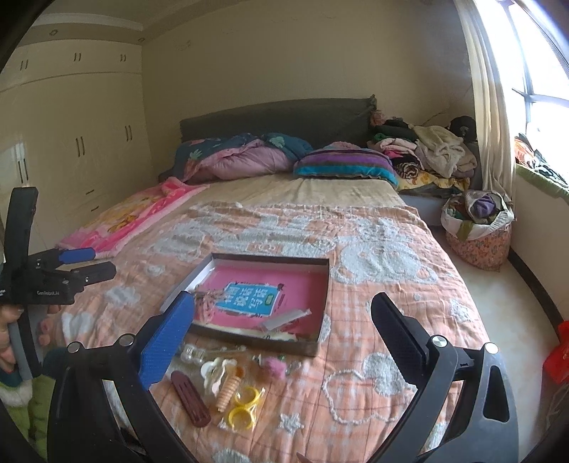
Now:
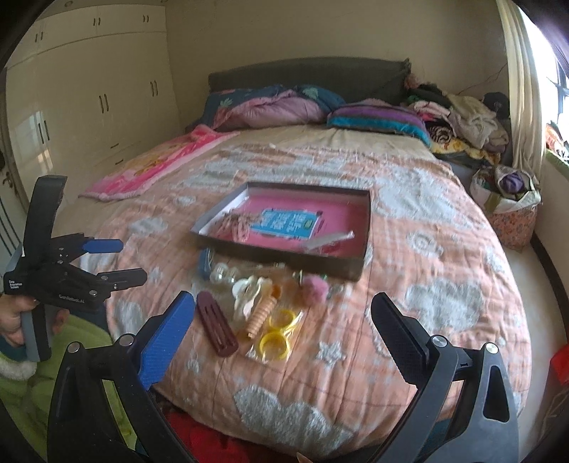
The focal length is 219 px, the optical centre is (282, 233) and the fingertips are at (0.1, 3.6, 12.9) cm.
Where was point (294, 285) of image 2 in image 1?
[256, 365]
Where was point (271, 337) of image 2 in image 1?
[238, 411]
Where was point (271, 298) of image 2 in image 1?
[235, 378]
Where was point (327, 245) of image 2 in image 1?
[285, 324]
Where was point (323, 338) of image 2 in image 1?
[283, 410]
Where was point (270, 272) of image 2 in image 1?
[233, 355]
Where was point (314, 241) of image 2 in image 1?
[273, 320]
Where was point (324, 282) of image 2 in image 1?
[282, 363]
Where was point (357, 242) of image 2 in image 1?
[314, 318]
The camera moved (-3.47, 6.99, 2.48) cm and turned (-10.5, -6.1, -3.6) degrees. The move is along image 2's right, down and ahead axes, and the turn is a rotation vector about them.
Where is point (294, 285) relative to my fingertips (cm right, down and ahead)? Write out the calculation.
In image 1: (256, 365)
Lens distortion: too large to triangulate
Depth by eye: about 28.8 cm
Right of the camera = (x - centre x) * depth / focal length = (294 - 282) * 28.8 / 219 = 1.6 cm
Down from the camera = (y - centre y) * depth / focal length = (285 - 233) * 28.8 / 219 = 6.8 cm
Offset = (right, down, depth) - fingertips = (1.6, 6.8, 28.8) - (0.1, 3.6, 12.9) = (1.5, 3.2, 15.9) cm
Between the fingers? no
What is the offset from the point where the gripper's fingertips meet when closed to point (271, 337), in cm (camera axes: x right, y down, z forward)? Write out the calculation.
In image 1: (238, 411)
Lens distortion: too large to triangulate
Depth by eye: about 24.0 cm
Right of the camera: about -1.3 cm
Down from the camera: about 12.3 cm
Offset = (right, down, depth) - fingertips = (-1.3, 12.3, 24.0) - (0.1, 3.6, 12.9) = (-1.4, 8.7, 11.1) cm
Between the fingers? no
